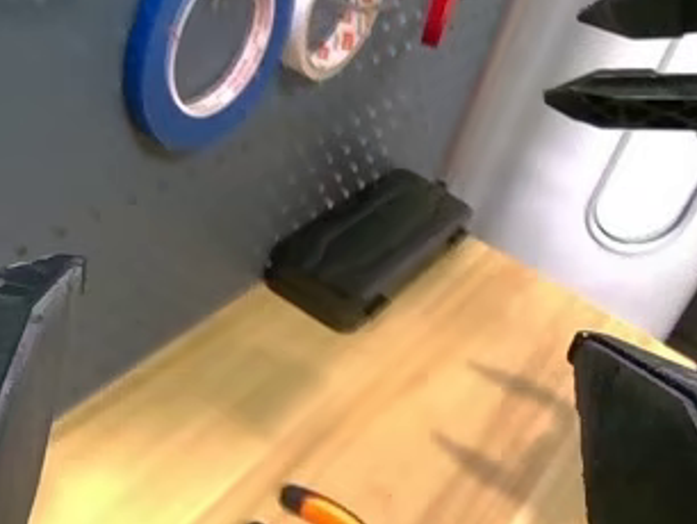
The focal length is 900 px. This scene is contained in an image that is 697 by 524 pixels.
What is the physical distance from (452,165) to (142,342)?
0.464 meters

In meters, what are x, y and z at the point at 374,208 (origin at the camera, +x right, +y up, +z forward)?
(0.018, 0.041, 0.707)

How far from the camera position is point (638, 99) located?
1.300 feet

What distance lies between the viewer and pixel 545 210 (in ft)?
3.621

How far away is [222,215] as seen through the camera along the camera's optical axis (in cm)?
52.1

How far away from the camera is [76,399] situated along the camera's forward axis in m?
0.482

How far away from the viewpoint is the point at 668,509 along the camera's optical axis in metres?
0.101

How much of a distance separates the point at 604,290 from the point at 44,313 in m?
1.080

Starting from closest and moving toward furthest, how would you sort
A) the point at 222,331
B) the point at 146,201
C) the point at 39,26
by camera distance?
the point at 39,26 < the point at 146,201 < the point at 222,331

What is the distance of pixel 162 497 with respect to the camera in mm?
483

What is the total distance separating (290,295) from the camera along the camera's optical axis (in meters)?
0.641

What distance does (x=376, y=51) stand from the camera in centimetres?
61.6

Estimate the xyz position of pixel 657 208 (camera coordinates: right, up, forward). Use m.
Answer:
(0.348, 0.060, 1.052)

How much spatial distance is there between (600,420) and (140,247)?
1.210ft

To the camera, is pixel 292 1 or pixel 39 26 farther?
pixel 292 1

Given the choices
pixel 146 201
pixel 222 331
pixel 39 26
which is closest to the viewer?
pixel 39 26

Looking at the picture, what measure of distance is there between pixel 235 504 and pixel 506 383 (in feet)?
0.688

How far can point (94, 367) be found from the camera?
472mm

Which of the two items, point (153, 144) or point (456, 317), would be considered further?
point (456, 317)

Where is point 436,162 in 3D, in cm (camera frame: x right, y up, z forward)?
(7.9, 9.1, 84.6)

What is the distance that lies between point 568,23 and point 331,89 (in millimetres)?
519

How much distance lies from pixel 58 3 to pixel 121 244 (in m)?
0.137
